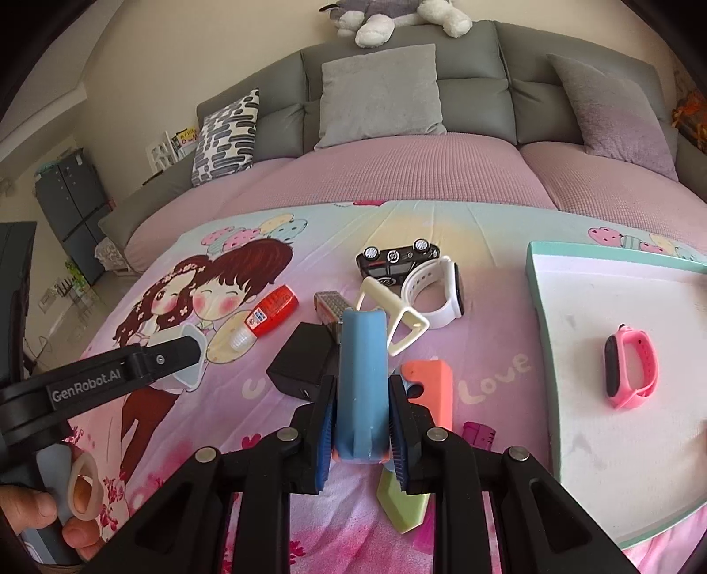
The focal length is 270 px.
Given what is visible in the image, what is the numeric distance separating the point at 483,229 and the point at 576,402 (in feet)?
0.679

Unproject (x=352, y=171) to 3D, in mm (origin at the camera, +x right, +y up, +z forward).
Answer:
(-11, 287, 505)

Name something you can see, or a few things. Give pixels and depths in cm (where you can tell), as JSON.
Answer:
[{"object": "adapter", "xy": [188, 375]}, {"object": "white watch", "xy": [437, 291], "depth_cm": 22.7}, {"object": "pink watch", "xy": [632, 366]}, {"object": "blue block", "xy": [363, 375], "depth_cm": 10.0}, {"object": "teal-rimmed white tray", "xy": [536, 282], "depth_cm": 16.8}, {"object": "black box", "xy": [305, 361], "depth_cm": 17.7}]

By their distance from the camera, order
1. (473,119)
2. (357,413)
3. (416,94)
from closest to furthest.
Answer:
(357,413) → (416,94) → (473,119)

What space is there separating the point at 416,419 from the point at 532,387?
114mm

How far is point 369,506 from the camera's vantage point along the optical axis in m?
0.126

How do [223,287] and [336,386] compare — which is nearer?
[336,386]

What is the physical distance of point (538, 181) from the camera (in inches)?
15.59

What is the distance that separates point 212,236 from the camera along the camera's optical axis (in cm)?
42.9

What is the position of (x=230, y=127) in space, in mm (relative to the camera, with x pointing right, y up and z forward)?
(-519, 752, 829)

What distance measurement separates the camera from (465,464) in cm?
6.2

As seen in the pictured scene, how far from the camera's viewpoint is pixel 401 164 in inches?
19.07

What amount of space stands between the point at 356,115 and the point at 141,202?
115.9 cm

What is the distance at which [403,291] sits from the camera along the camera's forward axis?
0.213 metres

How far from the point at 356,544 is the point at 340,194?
0.477 meters

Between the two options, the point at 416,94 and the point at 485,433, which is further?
the point at 416,94

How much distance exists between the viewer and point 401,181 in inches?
17.02

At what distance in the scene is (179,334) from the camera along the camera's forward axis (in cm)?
14.7
